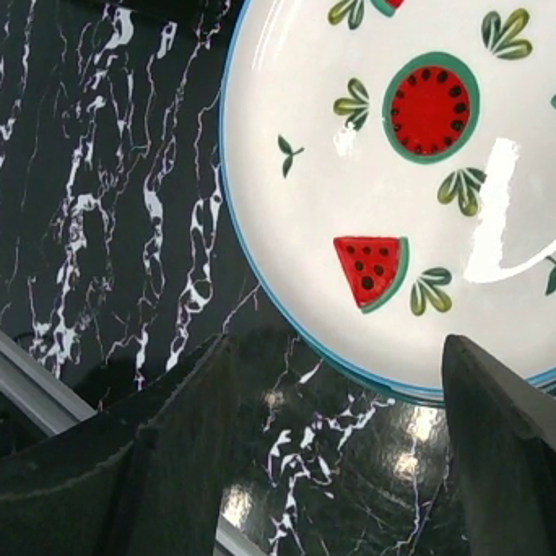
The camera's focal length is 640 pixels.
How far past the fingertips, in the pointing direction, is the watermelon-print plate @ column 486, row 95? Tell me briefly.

Roughly 114 mm ahead of the tips.

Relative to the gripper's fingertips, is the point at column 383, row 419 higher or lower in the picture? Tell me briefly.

The point at column 383, row 419 is lower in the picture.

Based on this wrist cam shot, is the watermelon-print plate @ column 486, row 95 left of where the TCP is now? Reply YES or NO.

NO

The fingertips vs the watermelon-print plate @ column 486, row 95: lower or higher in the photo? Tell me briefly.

In the photo, the fingertips appear lower than the watermelon-print plate @ column 486, row 95.

